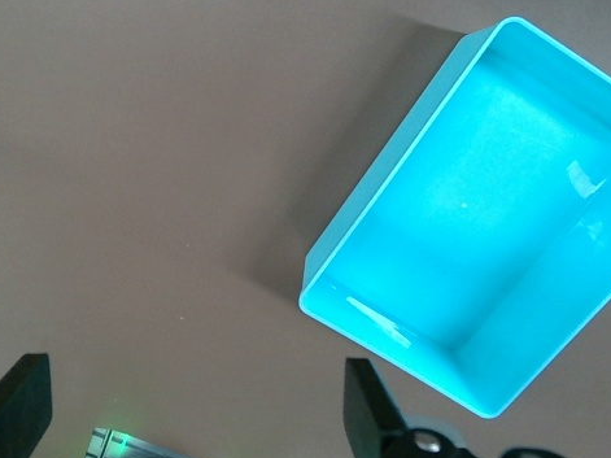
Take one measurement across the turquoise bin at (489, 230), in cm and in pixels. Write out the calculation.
True size ≈ 32.2 cm
Opposite edges: (399, 366), (606, 75)
Size in pixels = sqrt((606 - 399)^2 + (366 - 75)^2) = 357 px
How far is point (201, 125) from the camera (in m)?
0.55
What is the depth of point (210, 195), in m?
0.57
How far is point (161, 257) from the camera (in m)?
0.59
